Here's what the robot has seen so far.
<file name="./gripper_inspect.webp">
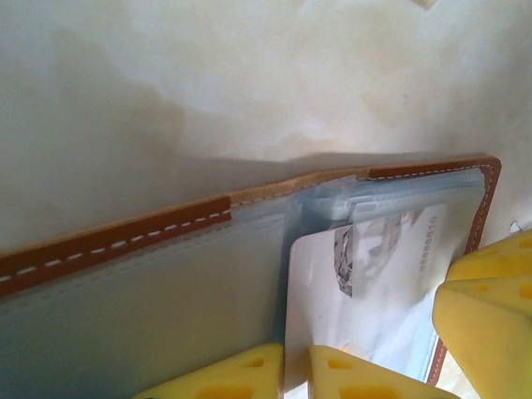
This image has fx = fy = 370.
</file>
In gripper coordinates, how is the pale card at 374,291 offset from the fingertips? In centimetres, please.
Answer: right: 2.2, then up: 1.1, then forward: 1.6
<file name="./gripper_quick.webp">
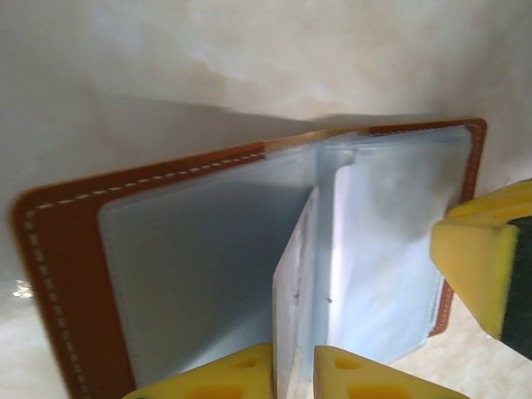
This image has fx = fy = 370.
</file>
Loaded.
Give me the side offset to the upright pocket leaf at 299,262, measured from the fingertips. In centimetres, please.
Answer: right: 0.1
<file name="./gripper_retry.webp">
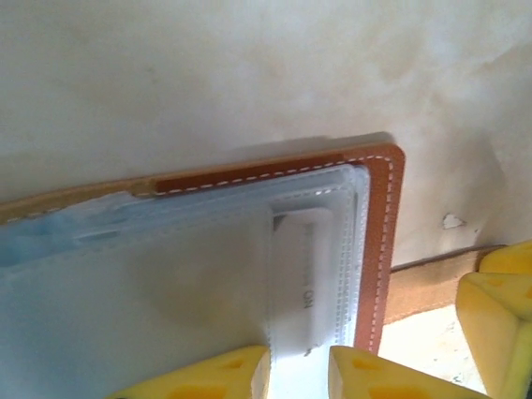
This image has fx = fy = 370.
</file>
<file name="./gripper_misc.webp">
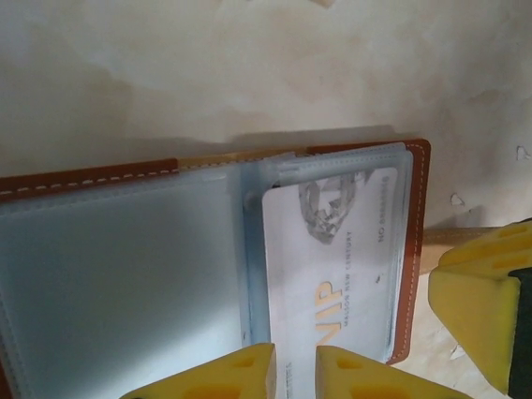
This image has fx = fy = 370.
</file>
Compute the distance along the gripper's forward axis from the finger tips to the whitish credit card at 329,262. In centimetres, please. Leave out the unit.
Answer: 3.7
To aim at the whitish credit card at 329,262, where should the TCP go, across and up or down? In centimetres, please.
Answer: right: 1.1, then up: 0.7
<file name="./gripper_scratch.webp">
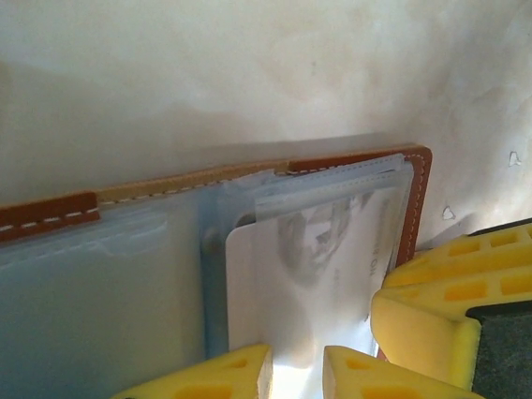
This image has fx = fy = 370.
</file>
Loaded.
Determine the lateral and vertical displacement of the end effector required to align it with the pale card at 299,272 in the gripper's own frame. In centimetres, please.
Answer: right: 0.1, then up: 2.3
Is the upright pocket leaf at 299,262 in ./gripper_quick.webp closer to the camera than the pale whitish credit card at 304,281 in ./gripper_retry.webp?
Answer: Nope.
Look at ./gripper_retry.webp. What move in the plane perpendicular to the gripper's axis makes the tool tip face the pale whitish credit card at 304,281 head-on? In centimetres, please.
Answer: right: 0.2, then up: 2.1
